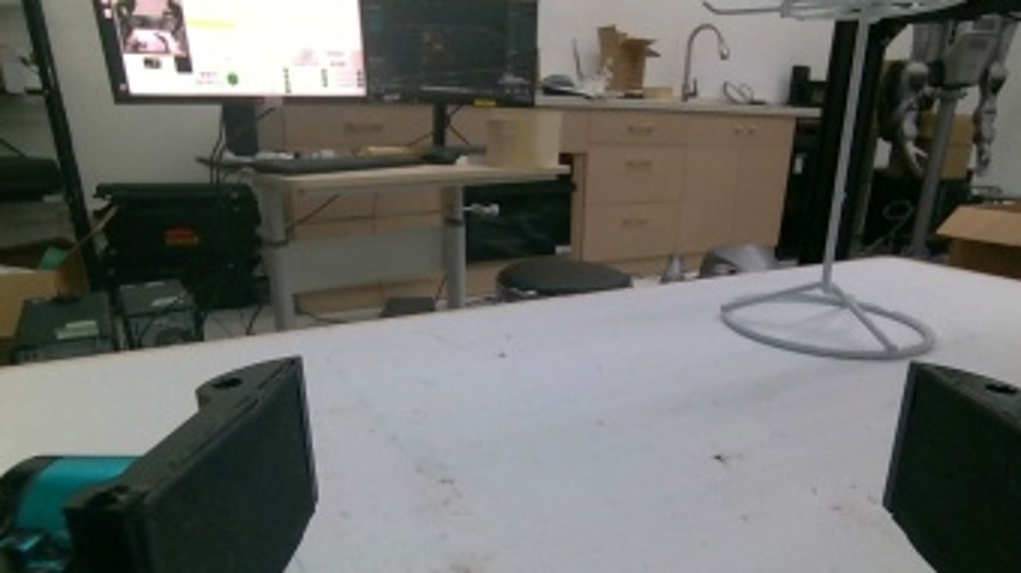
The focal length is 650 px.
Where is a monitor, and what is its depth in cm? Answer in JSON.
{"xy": [196, 49], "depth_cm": 143.7}
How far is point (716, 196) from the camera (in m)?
3.26
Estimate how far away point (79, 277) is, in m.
2.17
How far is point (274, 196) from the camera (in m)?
1.65
